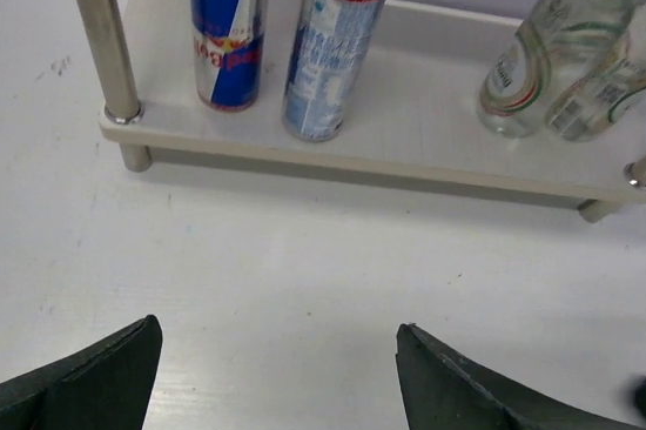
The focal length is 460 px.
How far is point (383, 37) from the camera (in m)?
0.44
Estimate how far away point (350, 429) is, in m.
0.36
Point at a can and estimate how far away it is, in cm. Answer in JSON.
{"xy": [337, 21], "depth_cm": 28.1}
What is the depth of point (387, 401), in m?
0.37
